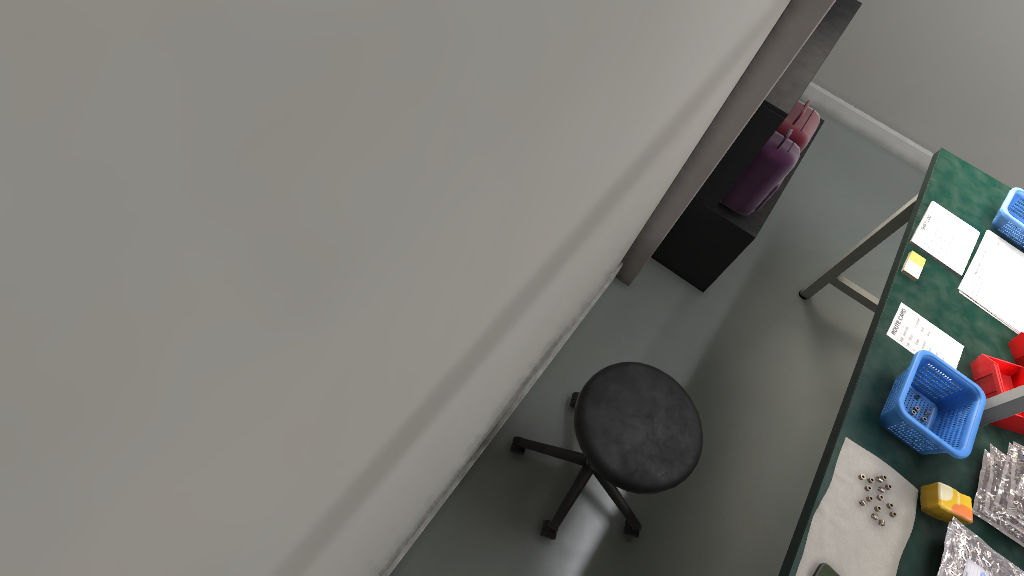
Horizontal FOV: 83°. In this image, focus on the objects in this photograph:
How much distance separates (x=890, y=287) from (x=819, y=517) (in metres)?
0.674

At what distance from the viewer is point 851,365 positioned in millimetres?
2254

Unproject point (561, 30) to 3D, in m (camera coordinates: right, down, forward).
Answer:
(0.020, -0.106, 0.237)

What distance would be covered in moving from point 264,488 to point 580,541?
1.622 m

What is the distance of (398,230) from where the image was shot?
22.1 cm

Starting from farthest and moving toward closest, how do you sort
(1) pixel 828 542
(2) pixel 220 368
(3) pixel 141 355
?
(1) pixel 828 542
(2) pixel 220 368
(3) pixel 141 355

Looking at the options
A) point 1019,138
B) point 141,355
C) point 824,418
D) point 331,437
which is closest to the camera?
point 141,355

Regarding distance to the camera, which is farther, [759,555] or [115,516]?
[759,555]

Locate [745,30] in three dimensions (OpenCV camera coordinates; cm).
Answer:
(34.6, -38.2, 85.4)

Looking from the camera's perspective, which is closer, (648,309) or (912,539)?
(912,539)

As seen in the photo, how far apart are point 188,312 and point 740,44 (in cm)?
98.1

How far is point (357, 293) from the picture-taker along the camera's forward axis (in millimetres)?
225

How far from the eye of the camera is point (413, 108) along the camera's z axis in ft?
0.571

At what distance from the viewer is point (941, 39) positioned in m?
2.592

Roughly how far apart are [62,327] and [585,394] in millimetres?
1361

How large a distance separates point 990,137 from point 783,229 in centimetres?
116.1

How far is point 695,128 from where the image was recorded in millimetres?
1217

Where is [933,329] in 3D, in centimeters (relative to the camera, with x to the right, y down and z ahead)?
(102.4, 10.1, 140.0)

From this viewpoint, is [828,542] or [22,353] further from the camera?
[828,542]

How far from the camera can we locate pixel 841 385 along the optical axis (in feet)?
7.204

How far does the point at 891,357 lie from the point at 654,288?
3.253 ft

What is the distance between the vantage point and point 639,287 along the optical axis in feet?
7.362

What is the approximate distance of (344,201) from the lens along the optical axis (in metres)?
0.173
